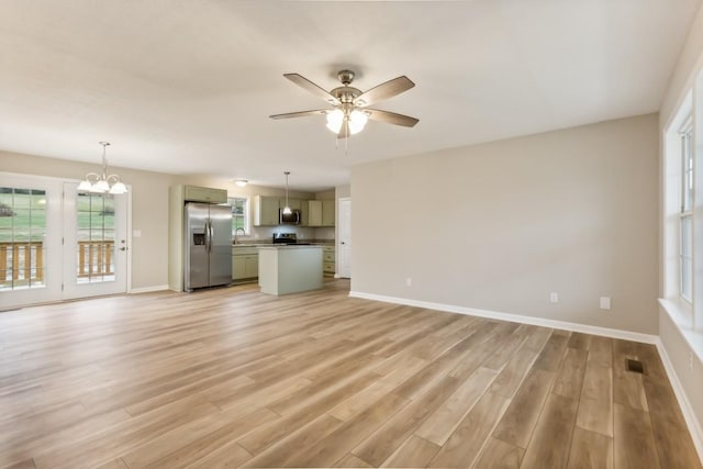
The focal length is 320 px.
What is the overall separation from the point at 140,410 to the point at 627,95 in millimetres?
4727

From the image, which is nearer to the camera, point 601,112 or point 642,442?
point 642,442

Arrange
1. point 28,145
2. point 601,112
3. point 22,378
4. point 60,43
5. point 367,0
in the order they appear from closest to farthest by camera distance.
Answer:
point 367,0 → point 60,43 → point 22,378 → point 601,112 → point 28,145

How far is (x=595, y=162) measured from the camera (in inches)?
147

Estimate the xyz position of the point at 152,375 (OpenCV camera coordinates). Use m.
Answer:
(-1.65, 1.16, 2.67)

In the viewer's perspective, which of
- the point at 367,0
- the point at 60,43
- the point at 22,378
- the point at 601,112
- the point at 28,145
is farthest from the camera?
the point at 28,145

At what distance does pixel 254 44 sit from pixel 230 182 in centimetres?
630

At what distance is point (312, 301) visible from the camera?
220 inches

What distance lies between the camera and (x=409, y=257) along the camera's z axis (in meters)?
5.33

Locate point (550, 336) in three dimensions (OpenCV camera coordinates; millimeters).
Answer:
(2250, 1153, 3652)

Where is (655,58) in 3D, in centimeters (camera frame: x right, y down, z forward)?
(223, -129, 237)

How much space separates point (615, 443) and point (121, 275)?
7332mm

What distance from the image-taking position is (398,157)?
545cm

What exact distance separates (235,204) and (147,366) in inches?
239

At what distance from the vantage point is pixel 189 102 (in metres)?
3.13

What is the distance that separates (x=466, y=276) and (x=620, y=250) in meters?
1.78

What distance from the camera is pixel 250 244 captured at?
840cm

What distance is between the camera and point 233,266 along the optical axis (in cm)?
752

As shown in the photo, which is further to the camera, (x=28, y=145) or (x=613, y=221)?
(x=28, y=145)

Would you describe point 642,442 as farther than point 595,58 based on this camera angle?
No

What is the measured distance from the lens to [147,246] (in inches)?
258

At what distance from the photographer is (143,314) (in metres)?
4.67

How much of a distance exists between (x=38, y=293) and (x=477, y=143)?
23.9 ft
